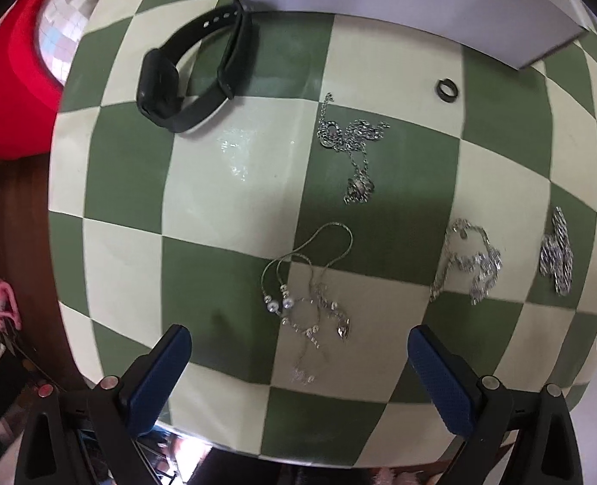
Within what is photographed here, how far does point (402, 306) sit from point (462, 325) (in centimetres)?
4.2

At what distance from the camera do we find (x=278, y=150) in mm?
121

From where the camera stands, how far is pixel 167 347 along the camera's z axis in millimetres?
91

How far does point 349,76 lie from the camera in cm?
11.1

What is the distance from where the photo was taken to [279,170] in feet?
0.400

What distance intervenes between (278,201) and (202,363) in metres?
0.108

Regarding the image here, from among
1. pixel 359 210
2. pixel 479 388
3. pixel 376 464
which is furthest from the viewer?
pixel 376 464

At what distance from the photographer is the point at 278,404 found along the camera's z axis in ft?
0.469

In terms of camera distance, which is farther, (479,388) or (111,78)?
(111,78)

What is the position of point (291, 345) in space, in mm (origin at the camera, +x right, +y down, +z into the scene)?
(-4, 56, 135)

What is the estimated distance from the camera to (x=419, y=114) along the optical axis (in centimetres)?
11.0

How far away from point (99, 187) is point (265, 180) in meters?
0.116

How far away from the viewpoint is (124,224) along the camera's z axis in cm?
13.6

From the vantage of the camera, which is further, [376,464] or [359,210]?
[376,464]

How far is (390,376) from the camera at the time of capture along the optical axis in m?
0.132

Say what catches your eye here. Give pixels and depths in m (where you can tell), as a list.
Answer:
- green-and-cream checkered table [219,198]: 0.127 m
- tangled silver chain [355,147]
- heavy link chain [557,254]
- silver bracelet [471,261]
- dark ring [447,87]
- red cloth [0,87]

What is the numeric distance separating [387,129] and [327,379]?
13.7cm

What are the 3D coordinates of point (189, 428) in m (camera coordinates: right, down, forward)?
(-0.087, 0.147, 0.158)
